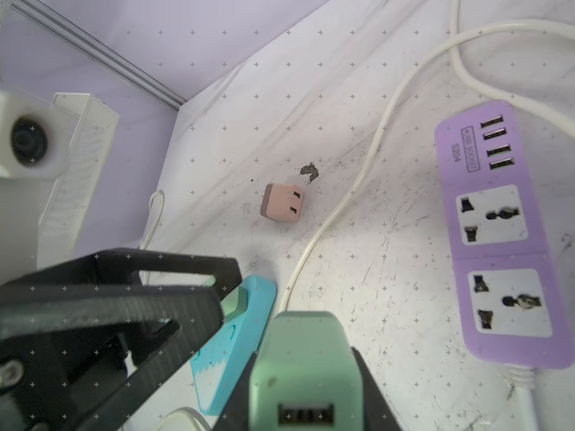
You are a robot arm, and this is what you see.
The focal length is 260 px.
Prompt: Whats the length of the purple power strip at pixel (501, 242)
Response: 6.2 in

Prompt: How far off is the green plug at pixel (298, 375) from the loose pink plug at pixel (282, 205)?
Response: 9.7 in

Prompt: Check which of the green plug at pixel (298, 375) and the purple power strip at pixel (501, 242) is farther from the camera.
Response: the purple power strip

